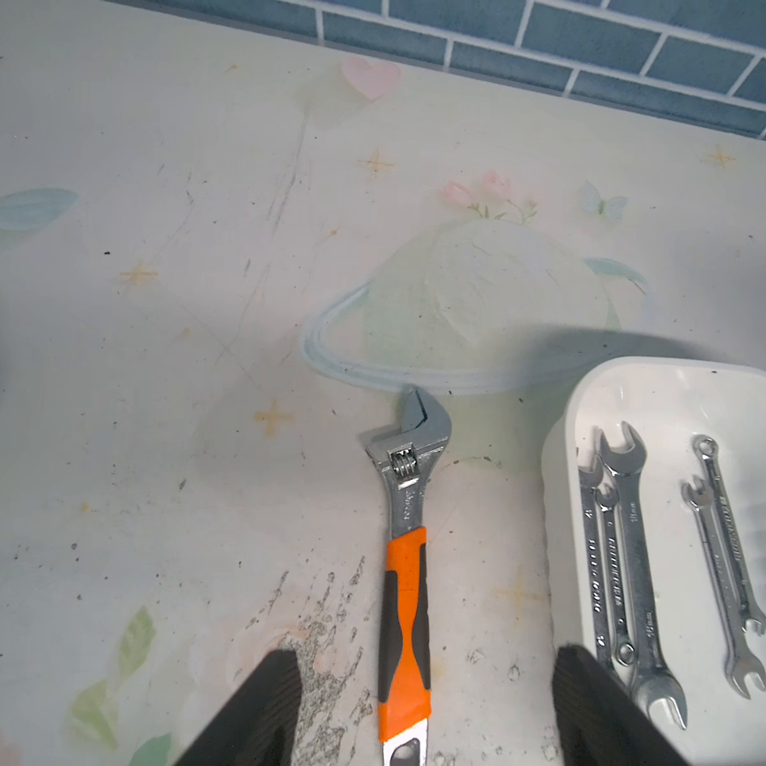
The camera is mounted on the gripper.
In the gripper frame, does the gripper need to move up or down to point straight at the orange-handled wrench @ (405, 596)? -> Go down.
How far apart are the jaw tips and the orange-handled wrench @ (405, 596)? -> It's 6.0 inches.
